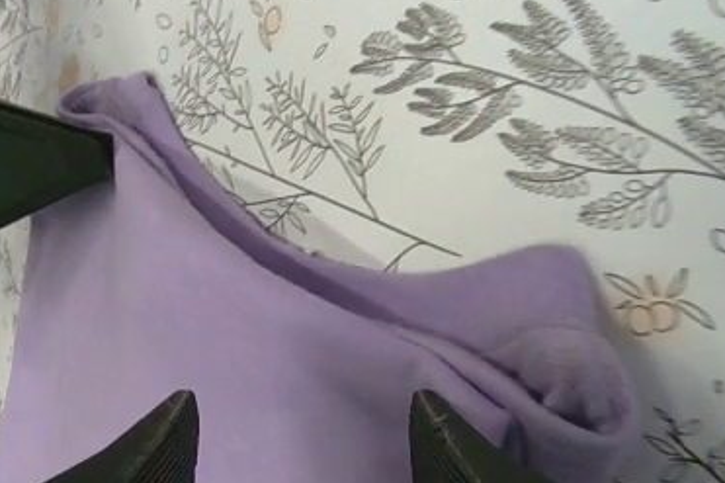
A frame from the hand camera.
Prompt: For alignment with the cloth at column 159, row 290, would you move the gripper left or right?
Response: Measured against the claw, the cloth at column 159, row 290 lies left.

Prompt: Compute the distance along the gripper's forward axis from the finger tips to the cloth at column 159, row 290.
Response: Ignoring sideways offset, the cloth at column 159, row 290 is ahead of the fingertips along the approach axis by 6.8 centimeters.

